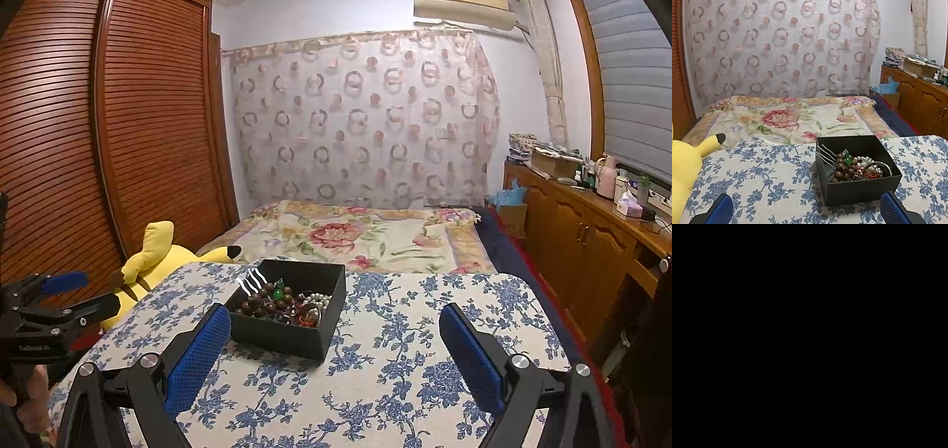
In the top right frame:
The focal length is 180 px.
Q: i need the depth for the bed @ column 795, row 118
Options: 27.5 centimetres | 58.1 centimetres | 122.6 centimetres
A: 122.6 centimetres
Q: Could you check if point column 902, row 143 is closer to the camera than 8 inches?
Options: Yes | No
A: No
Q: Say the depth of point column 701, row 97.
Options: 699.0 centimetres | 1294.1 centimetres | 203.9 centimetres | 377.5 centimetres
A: 203.9 centimetres
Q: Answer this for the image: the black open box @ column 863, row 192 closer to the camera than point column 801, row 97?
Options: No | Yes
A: Yes
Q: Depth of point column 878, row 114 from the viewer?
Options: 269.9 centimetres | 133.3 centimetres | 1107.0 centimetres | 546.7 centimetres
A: 133.3 centimetres
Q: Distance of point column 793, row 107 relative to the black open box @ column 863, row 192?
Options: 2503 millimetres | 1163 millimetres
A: 1163 millimetres
